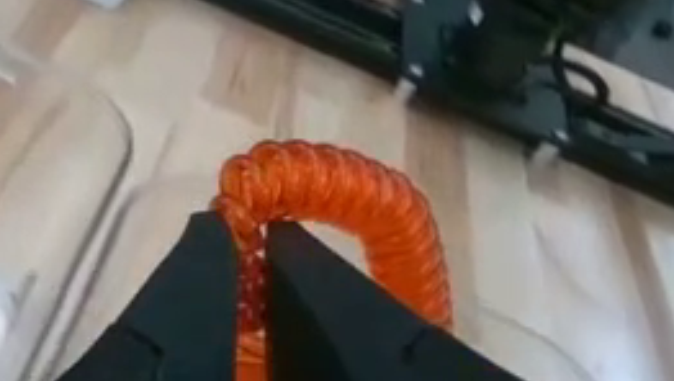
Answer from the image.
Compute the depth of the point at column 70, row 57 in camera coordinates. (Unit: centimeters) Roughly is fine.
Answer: 46
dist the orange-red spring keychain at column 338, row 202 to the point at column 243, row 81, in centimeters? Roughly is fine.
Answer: 40
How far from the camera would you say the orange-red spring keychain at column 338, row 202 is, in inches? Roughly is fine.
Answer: 5
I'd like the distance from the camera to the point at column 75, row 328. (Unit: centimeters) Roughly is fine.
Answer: 34
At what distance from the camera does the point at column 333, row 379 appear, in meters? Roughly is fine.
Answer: 0.07
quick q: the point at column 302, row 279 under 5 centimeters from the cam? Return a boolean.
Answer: False
